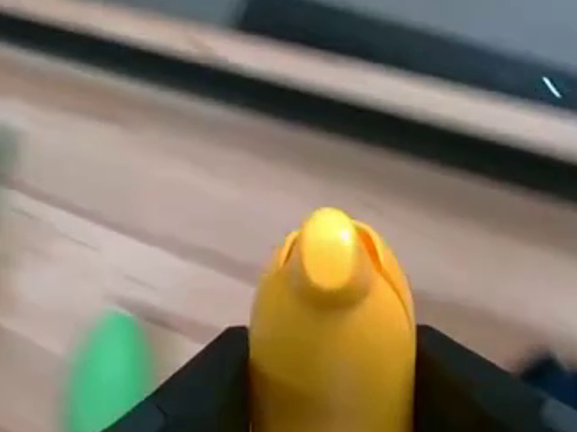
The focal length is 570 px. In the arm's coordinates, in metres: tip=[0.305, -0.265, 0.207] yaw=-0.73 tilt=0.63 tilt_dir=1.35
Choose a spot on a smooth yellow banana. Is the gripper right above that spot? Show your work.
Smooth yellow banana: at (328, 378)
Spot straight below the gripper: (336, 351)
Error right in the image: about 0.004 m
Error up in the image: about -0.004 m
Image right, in the arm's axes = (cos(yaw), sin(yaw)) = (cos(-0.73), sin(-0.73)) = (0.745, -0.667)
Image up, in the arm's axes = (-sin(yaw), cos(yaw)) = (0.667, 0.745)
Move = error right * image right + error up * image up = 0.004 * (0.745, -0.667) + (-0.004) * (0.667, 0.745) = (0.000, -0.006) m
Goal = tip + move = (0.305, -0.265) + (0.000, -0.006) = (0.305, -0.271) m
Distance to move = sqrt(0.000^2 + (-0.006)^2) = 0.006 m
Lined up (within 0.02 m)? 0.006 < 0.02, so yes
